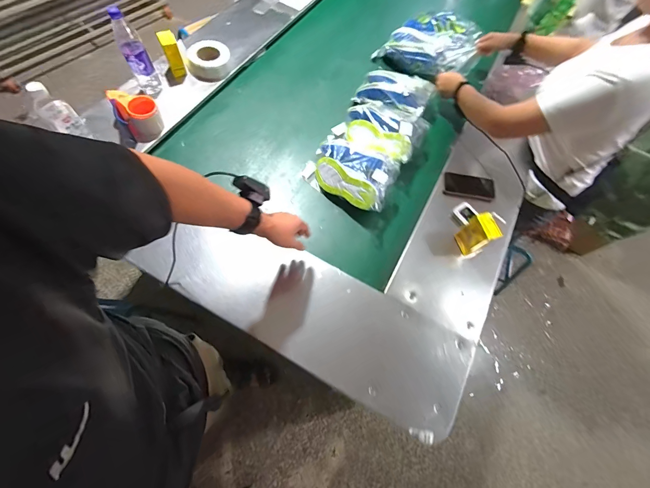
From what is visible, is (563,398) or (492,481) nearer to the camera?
(492,481)

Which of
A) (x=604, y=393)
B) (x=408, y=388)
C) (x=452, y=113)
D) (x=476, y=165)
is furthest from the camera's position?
(x=604, y=393)

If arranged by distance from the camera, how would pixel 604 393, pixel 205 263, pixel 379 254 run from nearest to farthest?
pixel 205 263 → pixel 379 254 → pixel 604 393

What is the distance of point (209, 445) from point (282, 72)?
4.707ft

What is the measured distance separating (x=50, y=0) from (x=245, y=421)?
2631 millimetres

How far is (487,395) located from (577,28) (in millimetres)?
1736

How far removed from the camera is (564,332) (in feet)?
4.700

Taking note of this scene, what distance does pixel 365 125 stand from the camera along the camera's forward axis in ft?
2.989

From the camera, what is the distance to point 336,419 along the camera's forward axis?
124.1cm

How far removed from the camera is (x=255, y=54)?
1094mm

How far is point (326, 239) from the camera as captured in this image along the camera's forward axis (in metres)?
0.834

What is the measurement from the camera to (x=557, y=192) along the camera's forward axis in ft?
2.990

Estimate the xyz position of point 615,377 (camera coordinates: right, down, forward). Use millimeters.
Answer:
(1326, 606, 1352)

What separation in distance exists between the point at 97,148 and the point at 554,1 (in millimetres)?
1782

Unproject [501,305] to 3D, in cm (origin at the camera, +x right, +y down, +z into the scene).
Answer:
(89.4, 31.3, 150.4)

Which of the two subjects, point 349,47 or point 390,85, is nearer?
point 390,85

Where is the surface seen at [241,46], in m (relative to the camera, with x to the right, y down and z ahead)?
(-0.300, -0.714, 1.072)

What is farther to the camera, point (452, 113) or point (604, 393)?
point (604, 393)

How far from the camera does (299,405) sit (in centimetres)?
123.1

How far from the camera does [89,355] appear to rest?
232 millimetres

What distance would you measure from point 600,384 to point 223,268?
1.697 m

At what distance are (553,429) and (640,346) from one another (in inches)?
25.62

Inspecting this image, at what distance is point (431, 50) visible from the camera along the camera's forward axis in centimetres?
105.5
